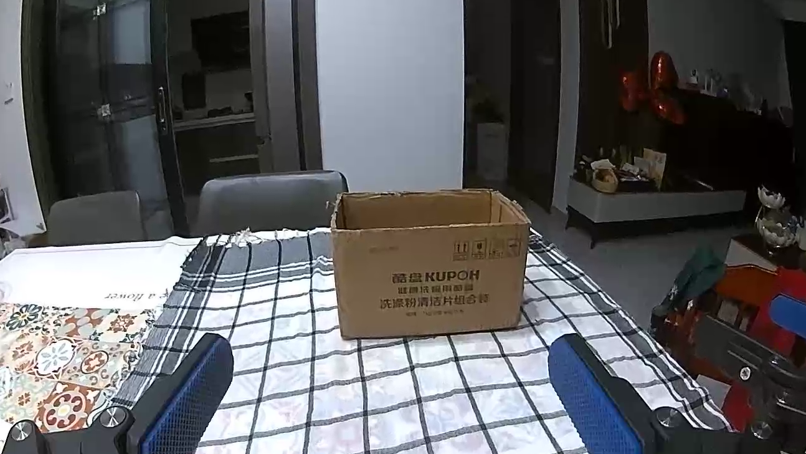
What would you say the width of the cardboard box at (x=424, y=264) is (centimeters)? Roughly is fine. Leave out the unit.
23

